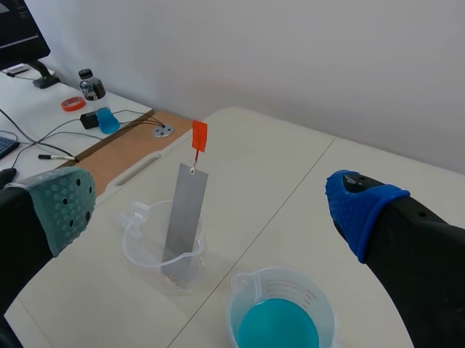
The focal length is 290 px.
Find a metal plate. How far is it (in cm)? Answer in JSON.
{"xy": [160, 132], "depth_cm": 102.5}
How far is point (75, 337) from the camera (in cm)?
33.0
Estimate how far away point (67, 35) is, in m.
1.226
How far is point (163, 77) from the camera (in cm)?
101.4
